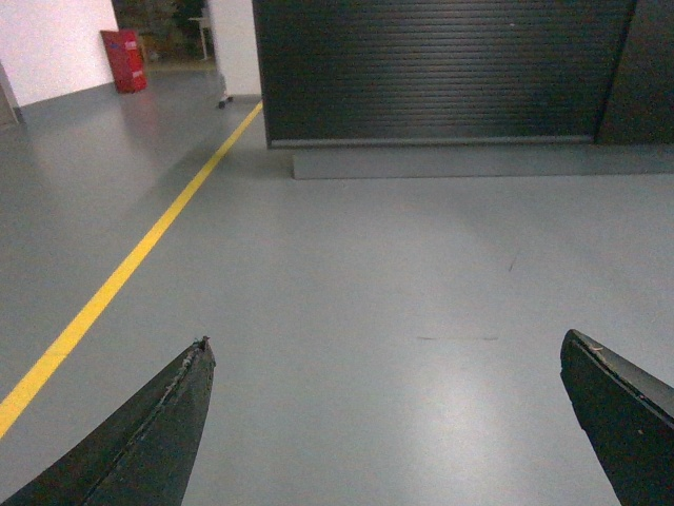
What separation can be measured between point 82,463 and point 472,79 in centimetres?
183.5

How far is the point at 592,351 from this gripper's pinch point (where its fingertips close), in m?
0.044

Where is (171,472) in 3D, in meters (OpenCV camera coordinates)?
(-0.033, 0.040, 0.080)

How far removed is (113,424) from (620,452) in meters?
0.093

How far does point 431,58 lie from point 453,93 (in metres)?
0.160

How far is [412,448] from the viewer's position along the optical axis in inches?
28.74

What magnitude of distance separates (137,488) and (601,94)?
80.00 inches

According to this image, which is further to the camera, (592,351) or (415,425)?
(415,425)

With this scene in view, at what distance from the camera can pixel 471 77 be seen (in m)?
1.650

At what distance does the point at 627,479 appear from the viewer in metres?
0.079

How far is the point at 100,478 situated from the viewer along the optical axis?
0.208ft

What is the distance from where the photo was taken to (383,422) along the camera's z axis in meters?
0.773

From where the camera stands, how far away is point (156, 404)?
77 mm

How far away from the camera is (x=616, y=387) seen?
0.079 m

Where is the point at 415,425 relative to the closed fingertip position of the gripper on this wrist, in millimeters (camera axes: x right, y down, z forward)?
(116, 272, 665)

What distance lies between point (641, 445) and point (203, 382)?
0.284ft

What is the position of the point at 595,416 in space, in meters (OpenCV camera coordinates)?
(0.051, 0.031, 0.086)

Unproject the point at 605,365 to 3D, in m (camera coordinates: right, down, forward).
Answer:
(0.051, 0.020, 0.083)

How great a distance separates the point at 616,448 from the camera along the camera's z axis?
0.081m

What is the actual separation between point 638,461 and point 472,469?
2.320 ft

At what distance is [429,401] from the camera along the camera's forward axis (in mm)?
805
